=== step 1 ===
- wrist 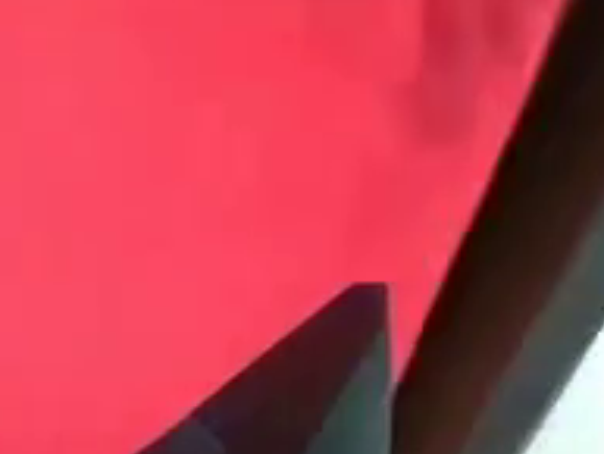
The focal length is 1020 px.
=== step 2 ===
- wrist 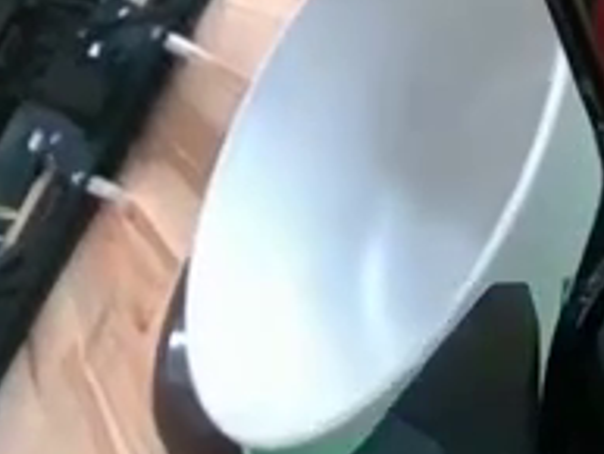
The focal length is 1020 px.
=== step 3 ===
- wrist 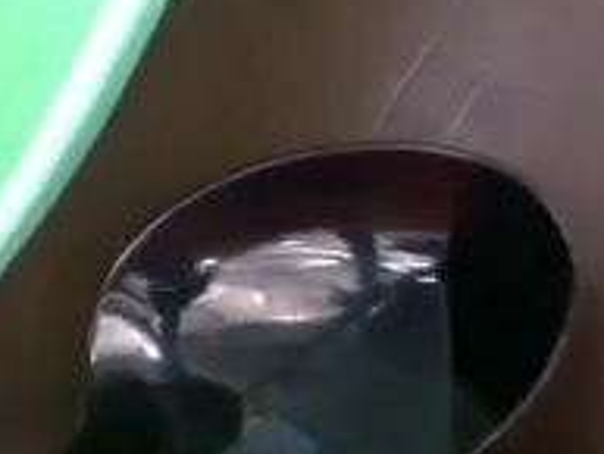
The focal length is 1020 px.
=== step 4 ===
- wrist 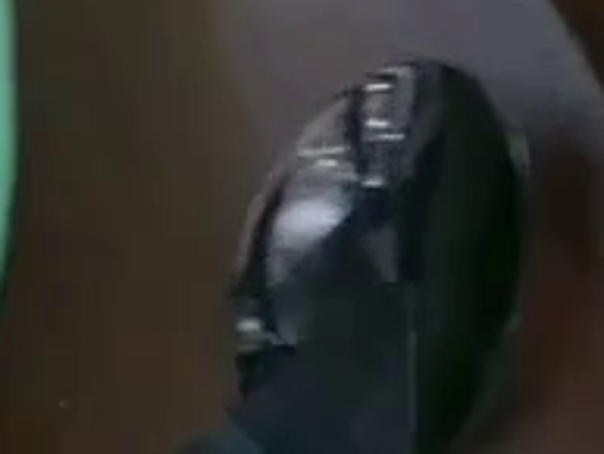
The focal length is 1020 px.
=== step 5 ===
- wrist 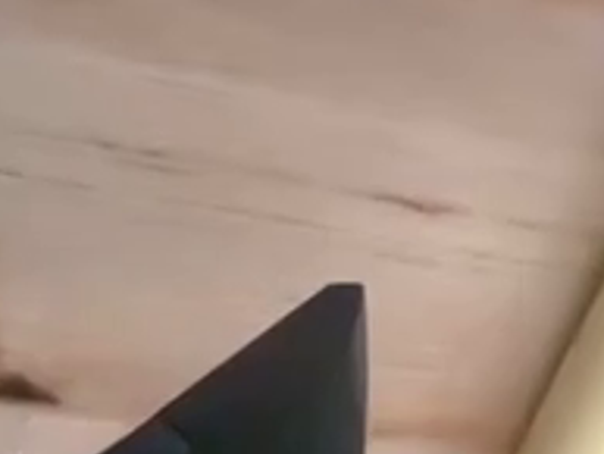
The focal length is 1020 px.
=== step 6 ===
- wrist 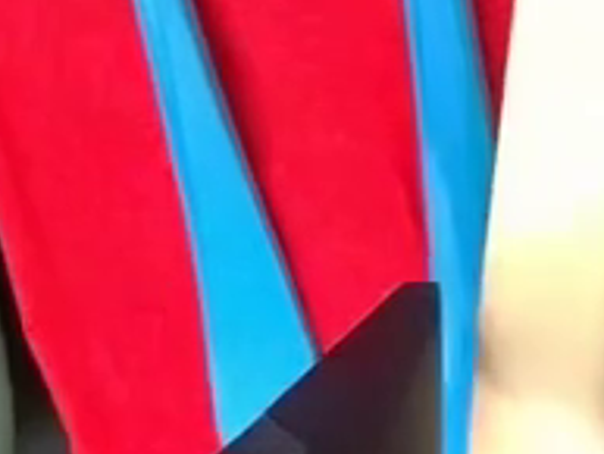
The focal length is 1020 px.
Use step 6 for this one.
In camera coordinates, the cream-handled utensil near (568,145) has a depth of 0.094 m.
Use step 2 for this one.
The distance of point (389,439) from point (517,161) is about 0.249 m.
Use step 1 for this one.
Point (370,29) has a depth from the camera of 0.143 m.
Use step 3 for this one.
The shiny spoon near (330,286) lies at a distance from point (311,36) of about 0.032 m.
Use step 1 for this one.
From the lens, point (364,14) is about 0.142 m away.
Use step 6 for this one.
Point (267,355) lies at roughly 0.136 m from the camera.
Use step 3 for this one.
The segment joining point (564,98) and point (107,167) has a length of 0.060 m.
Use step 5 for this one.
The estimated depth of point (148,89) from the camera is 0.111 m.
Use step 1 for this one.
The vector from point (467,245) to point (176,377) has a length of 0.055 m.
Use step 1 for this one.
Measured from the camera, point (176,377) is 0.179 m away.
